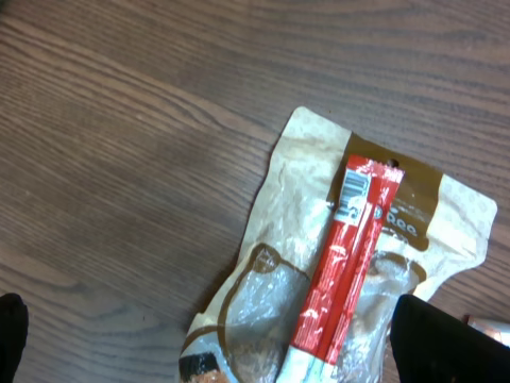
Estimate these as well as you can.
The lateral correction needed for the barcode seen at (356, 180) is to the right.
Along the gripper's pointing direction, the barcode seen at (356, 180) lies ahead of the fingertips by 12.4 centimeters.
